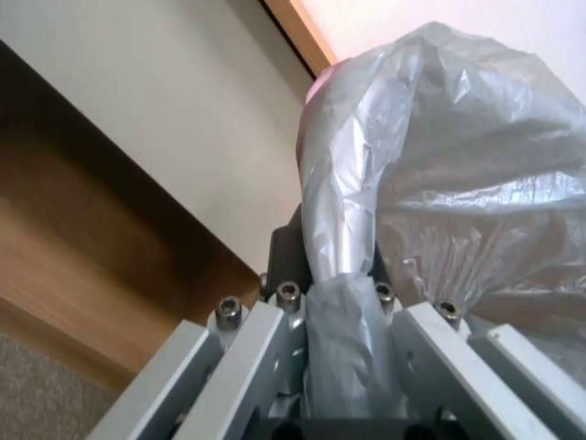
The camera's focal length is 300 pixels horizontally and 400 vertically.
> What is the depth value of point x=113, y=359? Tell me briefly.
0.365 meters.
> Point x=199, y=38 is how far from the camera? Tell me briefly.
0.205 meters, roughly.
> Give me the depth of point x=104, y=216. Tell me briefly.
I'd say 0.446 meters.
> Which lies at a shorter distance from the camera: point x=146, y=319 or point x=201, y=182? Tell me briefly.
The closer one is point x=201, y=182.
> Would point x=491, y=22 be more than 0.3 meters from the camera in this shot? Write 1 for yes and 0 for no.
1
> Where along the depth axis is point x=41, y=354, counting from the camera? Tell me briefly.
I'd say 0.364 meters.
